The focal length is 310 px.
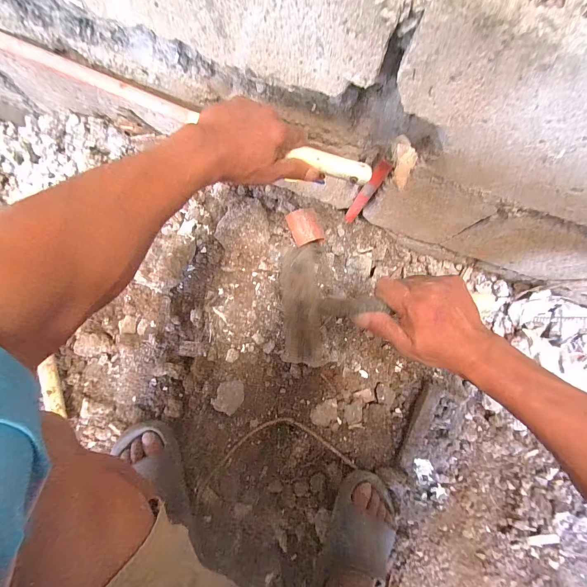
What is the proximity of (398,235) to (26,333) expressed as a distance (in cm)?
63.3

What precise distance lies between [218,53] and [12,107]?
58.0 centimetres

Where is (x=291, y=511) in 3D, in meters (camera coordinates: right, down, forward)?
(-0.004, 0.415, 0.583)

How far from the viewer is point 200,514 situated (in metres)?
0.544

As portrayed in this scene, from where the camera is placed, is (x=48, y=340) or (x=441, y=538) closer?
(x=48, y=340)

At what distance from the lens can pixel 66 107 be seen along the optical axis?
1.809ft

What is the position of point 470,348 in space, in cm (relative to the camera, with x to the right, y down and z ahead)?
(18.2, 5.7, 31.5)

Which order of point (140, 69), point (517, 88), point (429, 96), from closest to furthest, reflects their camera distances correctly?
point (517, 88) → point (429, 96) → point (140, 69)

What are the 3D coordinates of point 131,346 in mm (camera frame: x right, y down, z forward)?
(-305, 100, 577)

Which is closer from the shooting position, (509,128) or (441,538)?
(509,128)

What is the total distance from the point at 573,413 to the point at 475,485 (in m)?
0.462

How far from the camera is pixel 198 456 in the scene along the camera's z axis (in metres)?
0.561

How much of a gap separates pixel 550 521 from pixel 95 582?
0.787 metres

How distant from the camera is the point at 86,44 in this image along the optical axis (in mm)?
401

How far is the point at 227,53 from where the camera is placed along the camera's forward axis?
34.6 centimetres

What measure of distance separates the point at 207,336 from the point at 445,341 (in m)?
0.412

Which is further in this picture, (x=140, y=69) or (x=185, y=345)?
(x=185, y=345)

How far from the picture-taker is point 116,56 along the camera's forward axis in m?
0.404

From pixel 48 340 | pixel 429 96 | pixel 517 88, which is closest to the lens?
pixel 48 340

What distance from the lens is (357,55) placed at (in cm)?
30.2

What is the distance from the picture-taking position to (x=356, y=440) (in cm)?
62.3

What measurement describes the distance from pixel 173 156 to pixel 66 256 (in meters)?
0.140

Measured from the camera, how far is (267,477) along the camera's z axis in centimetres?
59.5
